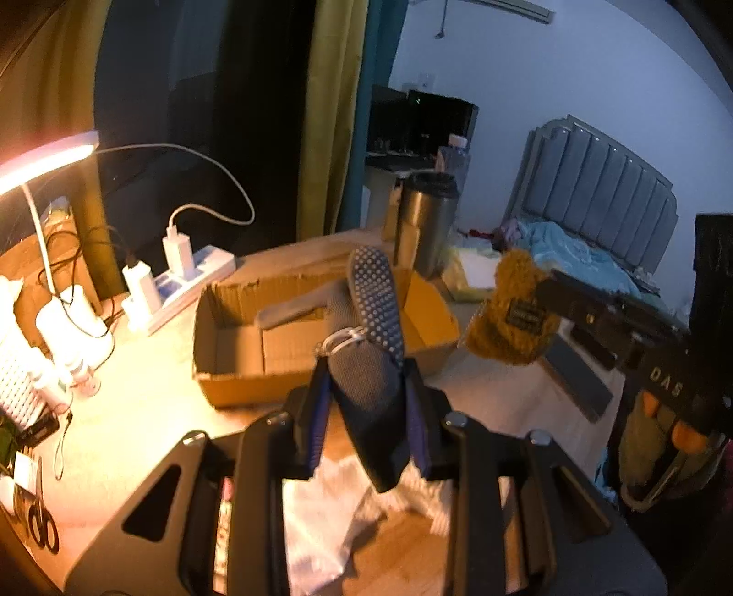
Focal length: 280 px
1. Give me the depth of the open cardboard box at (x=237, y=339). Answer in inches. A rough figure will do. Digits only.
12
2. How far from the camera would you say pixel (x=549, y=386) is? Answer in inches. A rough figure will do. Digits only.
12
3. The plush at (x=512, y=316) from the open cardboard box at (x=237, y=339), distance? Answer in inches. A rough figure will do. Digits only.
11
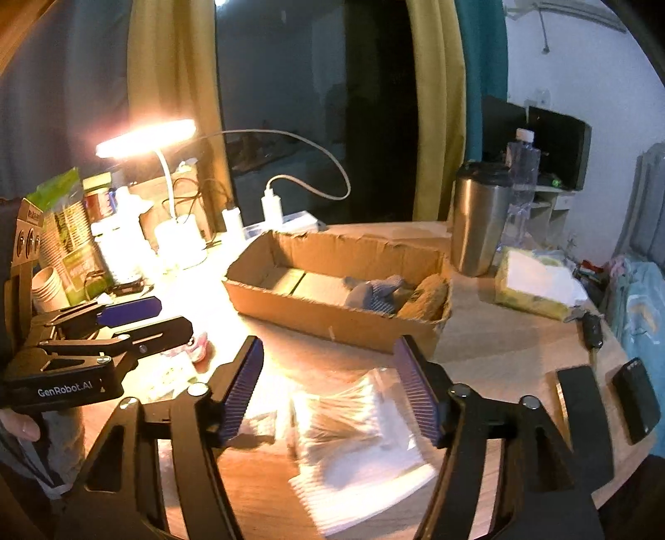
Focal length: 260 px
4. Give me the depth of the shallow cardboard box at (x=328, y=320). Answer in inches. A rough figure will do. Digits only.
10
5. How far from the camera would you say the grey dotted glove at (x=376, y=293) is? Answer in inches. A rough figure will do. Digits only.
11
6. The grey dotted glove at (x=376, y=293) from the steel tumbler at (x=477, y=216), distance? Answer in inches. A rough figure will do. Digits only.
7
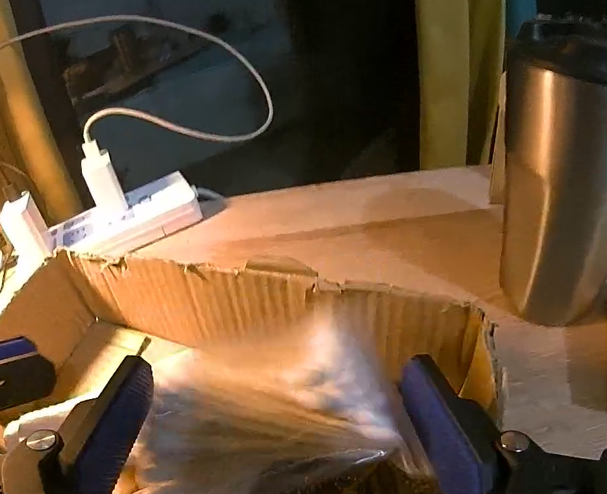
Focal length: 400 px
7. Give me the depth of pixel (x=587, y=185). Answer in inches. A rough figure will do. Digits only.
6
8. How far from the camera would you say the open cardboard box at (x=257, y=295) is? Answer in inches. A rough figure will do. Digits only.
8
9. The steel tumbler at (x=576, y=191) from the open cardboard box at (x=257, y=295), distance? Answer in inches. A rough figure will do. Digits only.
6
